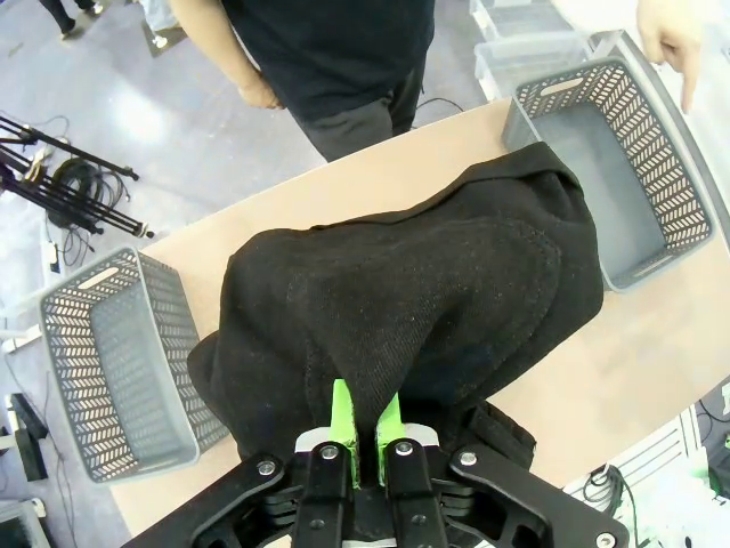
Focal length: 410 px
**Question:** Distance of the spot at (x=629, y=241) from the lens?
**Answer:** Depth: 55.5 cm.

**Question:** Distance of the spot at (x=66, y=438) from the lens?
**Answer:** Depth: 148.0 cm.

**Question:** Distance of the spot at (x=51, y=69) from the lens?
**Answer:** Depth: 184.2 cm.

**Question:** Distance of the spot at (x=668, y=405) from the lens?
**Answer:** Depth: 51.5 cm.

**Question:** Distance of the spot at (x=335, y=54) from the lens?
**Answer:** Depth: 54.7 cm.

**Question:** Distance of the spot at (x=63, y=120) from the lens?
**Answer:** Depth: 174.7 cm.

